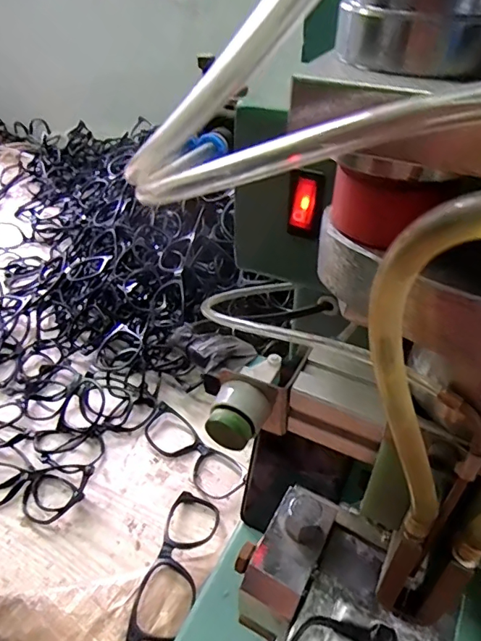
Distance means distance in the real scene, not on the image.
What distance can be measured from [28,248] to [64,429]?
433 mm

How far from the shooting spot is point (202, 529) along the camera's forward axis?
47.8 cm

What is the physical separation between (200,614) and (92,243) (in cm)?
52.8

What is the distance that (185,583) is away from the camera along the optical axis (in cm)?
42.5

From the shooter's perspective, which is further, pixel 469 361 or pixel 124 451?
pixel 124 451

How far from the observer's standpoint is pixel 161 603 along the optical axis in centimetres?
41.3

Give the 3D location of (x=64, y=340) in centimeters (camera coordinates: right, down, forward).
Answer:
(-24.7, 2.7, 67.2)

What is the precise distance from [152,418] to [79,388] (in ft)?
0.311

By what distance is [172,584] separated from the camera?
42.4cm

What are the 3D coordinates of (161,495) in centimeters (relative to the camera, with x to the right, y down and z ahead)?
(-8.3, 18.6, 51.0)

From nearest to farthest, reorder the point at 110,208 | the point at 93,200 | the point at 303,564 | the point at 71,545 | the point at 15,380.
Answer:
the point at 303,564
the point at 71,545
the point at 15,380
the point at 110,208
the point at 93,200

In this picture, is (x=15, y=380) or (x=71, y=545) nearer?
(x=71, y=545)

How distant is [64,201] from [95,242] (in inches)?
8.74

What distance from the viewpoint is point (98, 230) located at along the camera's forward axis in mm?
722

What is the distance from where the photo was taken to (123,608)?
1.327 feet

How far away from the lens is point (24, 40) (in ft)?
3.513

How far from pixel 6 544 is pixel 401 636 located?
0.392 metres

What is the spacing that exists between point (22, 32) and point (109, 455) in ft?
3.246

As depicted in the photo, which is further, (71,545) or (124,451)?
(124,451)

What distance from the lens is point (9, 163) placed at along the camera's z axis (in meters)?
1.074

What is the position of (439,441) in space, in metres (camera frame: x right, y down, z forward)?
(0.063, 0.038, 0.154)

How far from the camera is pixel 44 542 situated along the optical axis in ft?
1.553

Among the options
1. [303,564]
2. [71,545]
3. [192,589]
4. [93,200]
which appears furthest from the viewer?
[93,200]
